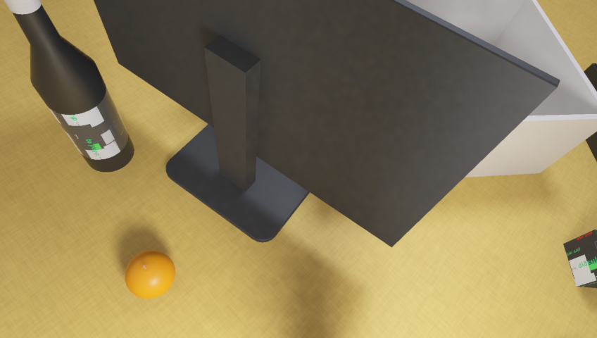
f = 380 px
**Which is farther away in this picture, the monitor located at <324, 103> or the bottle located at <73, 90>?**
the bottle

**Taking depth into account, what's the distance between the bottle located at <73, 90> and the spot at pixel <93, 136>? Round it.**
9cm

**Give me the range from the camera to the spot at pixel <574, 151>. Round it.**
76cm

**need distance the spot at pixel <278, 198> to the monitor located at <324, 103>
Round it.**
26cm

**i need the depth for the spot at pixel <46, 141>
Round it.**
63cm

**Let me know the depth of the spot at pixel <93, 136>. Round it.**
53cm

**camera to the spot at pixel <472, 136> distance pls
Round it.**
31cm

**Relative to the camera, is the spot at pixel <255, 177> nearer than the spot at pixel <73, 74>? Answer yes or no.**
no

